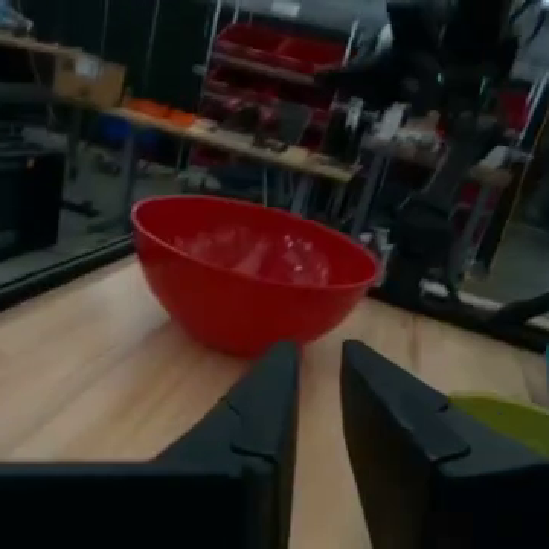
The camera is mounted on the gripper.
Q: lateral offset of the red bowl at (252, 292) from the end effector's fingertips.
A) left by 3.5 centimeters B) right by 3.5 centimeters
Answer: A) left by 3.5 centimeters
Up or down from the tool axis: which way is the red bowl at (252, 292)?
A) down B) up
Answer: A) down
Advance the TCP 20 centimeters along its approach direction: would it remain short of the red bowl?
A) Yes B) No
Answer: A) Yes
